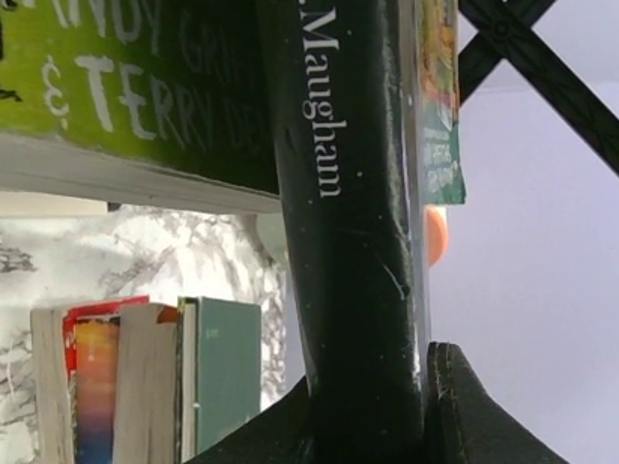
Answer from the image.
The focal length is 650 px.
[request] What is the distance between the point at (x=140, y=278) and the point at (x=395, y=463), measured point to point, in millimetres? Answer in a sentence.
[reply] The distance separating the point at (x=140, y=278) and the point at (x=395, y=463) is roughly 542 millimetres.
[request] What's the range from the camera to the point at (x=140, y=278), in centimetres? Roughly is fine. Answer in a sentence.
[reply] The estimated depth of the point at (x=140, y=278) from the camera is 61 centimetres.
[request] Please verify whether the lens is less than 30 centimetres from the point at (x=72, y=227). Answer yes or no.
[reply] No
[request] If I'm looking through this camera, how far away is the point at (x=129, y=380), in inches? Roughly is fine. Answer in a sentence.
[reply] The point at (x=129, y=380) appears at a camera distance of 19 inches.
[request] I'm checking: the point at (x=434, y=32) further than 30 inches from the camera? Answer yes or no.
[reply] No
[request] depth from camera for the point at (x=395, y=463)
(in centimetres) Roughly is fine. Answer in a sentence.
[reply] In this image, the depth of the point at (x=395, y=463) is roughly 9 centimetres.
